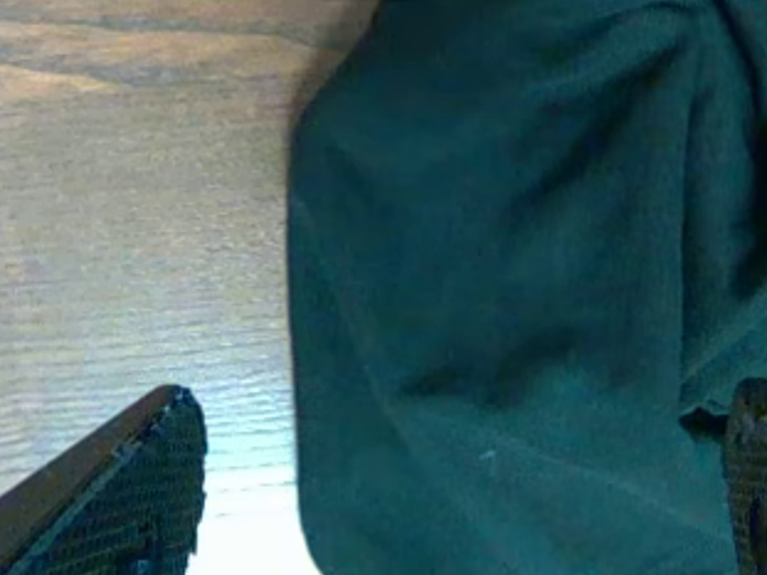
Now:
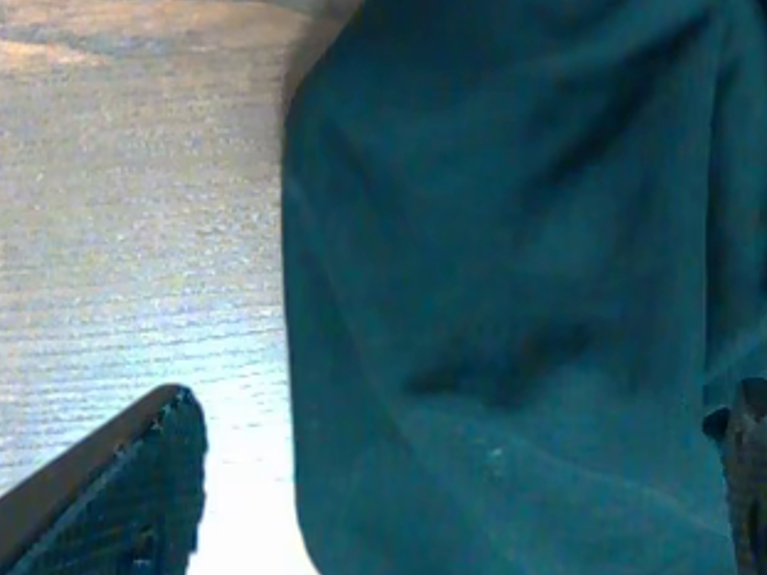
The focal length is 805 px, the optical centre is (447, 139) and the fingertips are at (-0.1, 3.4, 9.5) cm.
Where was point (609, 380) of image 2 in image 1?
[593, 381]
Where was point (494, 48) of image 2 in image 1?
[484, 75]
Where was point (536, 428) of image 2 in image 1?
[526, 428]
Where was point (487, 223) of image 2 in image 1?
[477, 236]
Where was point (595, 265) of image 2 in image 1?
[578, 274]
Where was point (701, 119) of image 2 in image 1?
[676, 140]
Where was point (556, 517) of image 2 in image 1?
[547, 516]
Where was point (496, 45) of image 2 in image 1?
[486, 72]
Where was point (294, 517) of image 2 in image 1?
[297, 519]
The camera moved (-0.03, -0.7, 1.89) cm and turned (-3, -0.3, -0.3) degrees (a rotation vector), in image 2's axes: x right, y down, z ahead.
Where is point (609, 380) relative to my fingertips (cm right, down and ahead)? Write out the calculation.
In image 1: (593, 381)
Lens distortion: small
Without the rotation = (593, 381) rotated by (3, 0.3, 0.3) degrees = (594, 337)
Disparity in y = 337 − 380 = -43 px
Pixels from centre = 337 − 139 = 198 px
Depth = (focal length × move down − pixels from centre × move ahead) / disparity = (805 × (-0.7) − 198 × 1.89) / (-43) = (-563.5 − 374.22) / (-43) = -937.72 / (-43) = 21.8 cm
Right of the camera = (x − centre x) × depth / focal length = (609 − 447) × 21.8 / 805 = 4.4 cm
Down from the camera = (y − centre y) × depth / focal length = (380 − 139) × 21.8 / 805 = 6.5 cm
From the fingertips = (right, down, depth) − fingertips = (4.4, 6.5, 21.8) − (-0.1, 3.4, 9.5) = (4.5, 3.1, 12.3) cm
Would the fingertips close on that exact spot? no
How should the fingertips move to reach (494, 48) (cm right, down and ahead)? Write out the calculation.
In image 1: (484, 75)
Lens distortion: small
Without the rotation = (484, 75) rotated by (3, 0.3, 0.3) degrees = (489, 33)
Disparity in y = 33 − 48 = -15 px
Pixels from centre = 33 − 139 = -106 px
Depth = (focal length × move down − pixels from centre × move ahead) / disparity = (805 × (-0.7) − (-106) × 1.89) / (-15) = (-563.5 − (-200.34)) / (-15) = -363.16 / (-15) = 24.2 cm
Right of the camera = (x − centre x) × depth / focal length = (494 − 447) × 24.2 / 805 = 1.4 cm
Down from the camera = (y − centre y) × depth / focal length = (48 − 139) × 24.2 / 805 = -2.7 cm
From the fingertips = (right, down, depth) − fingertips = (1.4, -2.7, 24.2) − (-0.1, 3.4, 9.5) = (1.5, -6.1, 14.7) cm
Would the fingertips close on that exact spot? no
